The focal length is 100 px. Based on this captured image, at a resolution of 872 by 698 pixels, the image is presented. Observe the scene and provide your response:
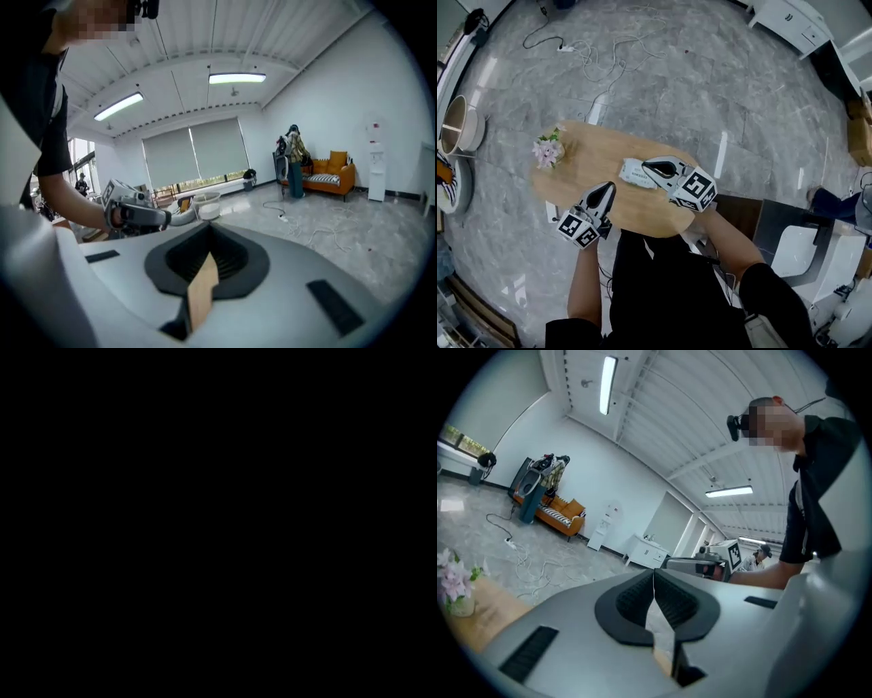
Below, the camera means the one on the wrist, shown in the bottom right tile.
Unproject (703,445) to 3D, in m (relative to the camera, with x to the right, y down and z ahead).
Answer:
(0.965, -1.447, 1.595)

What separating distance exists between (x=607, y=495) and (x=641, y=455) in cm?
153.5

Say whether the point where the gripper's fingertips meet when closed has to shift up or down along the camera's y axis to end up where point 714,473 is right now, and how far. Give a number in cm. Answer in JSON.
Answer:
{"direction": "up", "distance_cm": 115.7}

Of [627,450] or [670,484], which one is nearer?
[627,450]

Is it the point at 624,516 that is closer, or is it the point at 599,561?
the point at 599,561

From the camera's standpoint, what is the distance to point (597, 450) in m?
2.299

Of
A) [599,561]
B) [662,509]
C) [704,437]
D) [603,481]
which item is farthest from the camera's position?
[662,509]

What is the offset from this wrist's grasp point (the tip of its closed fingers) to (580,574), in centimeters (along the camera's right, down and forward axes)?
(-102.5, 70.8, 103.2)

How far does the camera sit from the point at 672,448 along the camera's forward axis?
2.069m

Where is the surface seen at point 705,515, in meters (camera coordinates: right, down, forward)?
(2.094, -0.219, 3.900)

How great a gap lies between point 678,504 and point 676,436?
7.316 feet

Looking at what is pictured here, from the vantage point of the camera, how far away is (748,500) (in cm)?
215.0

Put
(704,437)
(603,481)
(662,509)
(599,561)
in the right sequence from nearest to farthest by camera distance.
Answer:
(704,437) → (599,561) → (603,481) → (662,509)

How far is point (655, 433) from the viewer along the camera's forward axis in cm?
183.5

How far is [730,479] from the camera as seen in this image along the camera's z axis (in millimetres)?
1959

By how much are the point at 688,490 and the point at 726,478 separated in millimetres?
1429

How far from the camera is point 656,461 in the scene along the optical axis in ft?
8.978

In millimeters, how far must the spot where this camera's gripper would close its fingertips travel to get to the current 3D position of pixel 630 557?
2531

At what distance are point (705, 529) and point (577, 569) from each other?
4.597 m

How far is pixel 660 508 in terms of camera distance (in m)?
3.254

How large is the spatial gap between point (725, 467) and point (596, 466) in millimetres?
3128

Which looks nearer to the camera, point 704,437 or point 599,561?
point 704,437

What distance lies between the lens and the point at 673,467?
8.713 ft

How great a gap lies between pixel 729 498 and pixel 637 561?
314.3 centimetres

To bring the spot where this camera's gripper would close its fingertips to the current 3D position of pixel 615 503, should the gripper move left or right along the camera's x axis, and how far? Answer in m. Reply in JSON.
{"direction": "left", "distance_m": 0.952}

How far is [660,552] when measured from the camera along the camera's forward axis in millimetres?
2763

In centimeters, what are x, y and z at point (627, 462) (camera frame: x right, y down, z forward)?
(-75.8, -167.5, 267.8)
